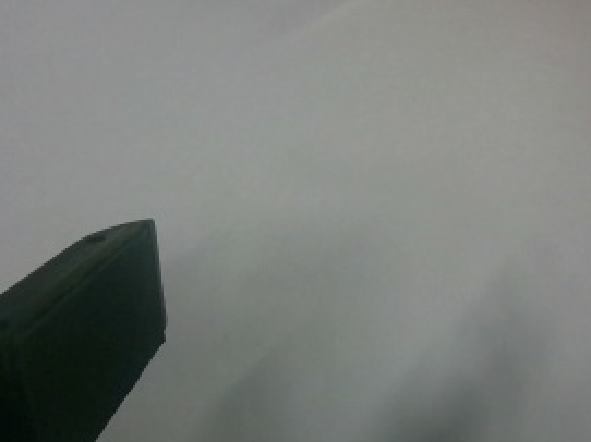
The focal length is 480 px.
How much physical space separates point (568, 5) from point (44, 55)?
24.6cm

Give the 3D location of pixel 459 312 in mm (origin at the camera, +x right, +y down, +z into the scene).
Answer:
(48, 27, 135)

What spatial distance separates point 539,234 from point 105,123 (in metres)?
0.154

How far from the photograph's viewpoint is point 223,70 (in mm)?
191

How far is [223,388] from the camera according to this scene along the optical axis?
123 mm

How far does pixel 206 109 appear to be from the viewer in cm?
17.9

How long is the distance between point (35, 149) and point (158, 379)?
91mm

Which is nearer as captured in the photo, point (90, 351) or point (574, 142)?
point (90, 351)

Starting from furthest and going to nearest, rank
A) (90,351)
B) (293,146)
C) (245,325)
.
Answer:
(293,146) > (245,325) > (90,351)

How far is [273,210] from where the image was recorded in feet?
0.506

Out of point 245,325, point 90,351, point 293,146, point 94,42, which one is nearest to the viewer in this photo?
point 90,351

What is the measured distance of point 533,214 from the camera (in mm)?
156

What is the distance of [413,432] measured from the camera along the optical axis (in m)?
0.117

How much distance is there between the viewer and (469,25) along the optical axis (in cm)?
21.7

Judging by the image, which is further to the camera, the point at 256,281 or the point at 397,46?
the point at 397,46

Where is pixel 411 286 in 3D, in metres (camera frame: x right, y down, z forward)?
(0.035, 0.020, 0.140)

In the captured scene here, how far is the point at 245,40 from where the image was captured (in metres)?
0.202

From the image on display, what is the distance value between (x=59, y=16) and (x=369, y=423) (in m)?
0.198

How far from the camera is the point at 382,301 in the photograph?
0.449 feet

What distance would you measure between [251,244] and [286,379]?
0.139 ft

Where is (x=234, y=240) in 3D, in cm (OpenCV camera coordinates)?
(-1.8, 0.6, 14.8)

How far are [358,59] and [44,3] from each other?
13.3 centimetres

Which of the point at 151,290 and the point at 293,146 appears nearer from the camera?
the point at 151,290
